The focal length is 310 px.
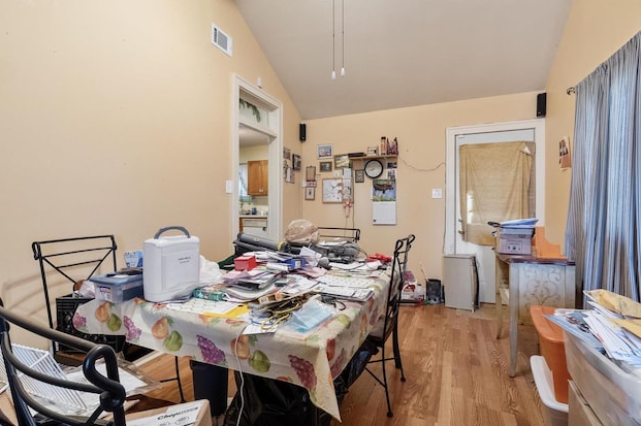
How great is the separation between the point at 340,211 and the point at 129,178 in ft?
8.53

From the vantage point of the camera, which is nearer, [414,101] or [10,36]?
[10,36]

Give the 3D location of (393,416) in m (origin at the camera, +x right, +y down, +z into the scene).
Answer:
(0.38, 1.07, 1.60)

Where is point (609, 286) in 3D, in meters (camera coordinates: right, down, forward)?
(1.63, 0.41, 1.73)

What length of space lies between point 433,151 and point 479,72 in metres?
0.93

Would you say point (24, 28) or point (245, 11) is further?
point (245, 11)

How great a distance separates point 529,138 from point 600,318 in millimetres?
3099

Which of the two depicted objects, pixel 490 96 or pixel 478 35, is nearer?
pixel 478 35

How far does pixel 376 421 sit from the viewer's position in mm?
1565

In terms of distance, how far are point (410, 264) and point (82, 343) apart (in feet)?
12.2

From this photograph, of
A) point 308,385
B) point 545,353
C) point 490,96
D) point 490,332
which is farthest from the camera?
point 490,96

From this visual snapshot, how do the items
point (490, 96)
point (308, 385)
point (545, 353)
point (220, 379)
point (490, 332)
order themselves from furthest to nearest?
point (490, 96)
point (490, 332)
point (220, 379)
point (545, 353)
point (308, 385)

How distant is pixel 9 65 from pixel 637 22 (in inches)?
129

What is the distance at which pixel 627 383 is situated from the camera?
0.64 metres

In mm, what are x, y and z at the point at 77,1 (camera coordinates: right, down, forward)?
(-1458, -1272, 1840)

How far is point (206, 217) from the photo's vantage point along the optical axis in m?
2.82

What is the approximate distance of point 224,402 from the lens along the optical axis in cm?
155

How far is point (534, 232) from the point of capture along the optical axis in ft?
7.38

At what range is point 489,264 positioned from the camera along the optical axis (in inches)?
139

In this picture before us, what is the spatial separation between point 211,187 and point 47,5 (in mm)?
1550

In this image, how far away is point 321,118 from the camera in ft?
14.1

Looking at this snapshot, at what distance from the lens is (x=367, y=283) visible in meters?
1.41

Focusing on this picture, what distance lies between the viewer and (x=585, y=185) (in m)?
2.04
